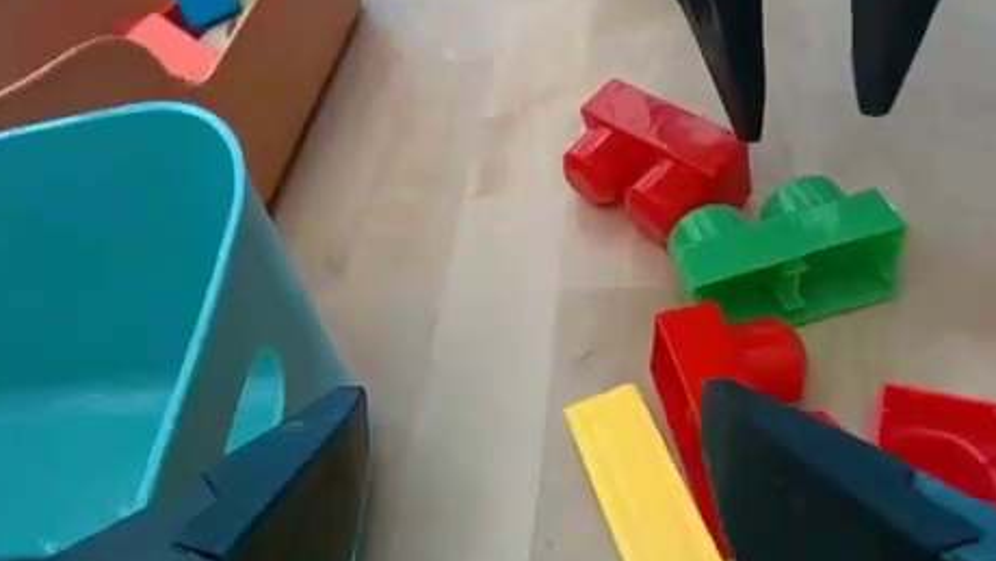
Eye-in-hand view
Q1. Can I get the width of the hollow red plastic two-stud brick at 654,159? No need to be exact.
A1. 6 cm

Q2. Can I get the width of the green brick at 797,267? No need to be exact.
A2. 4 cm

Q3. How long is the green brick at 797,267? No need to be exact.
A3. 6 cm

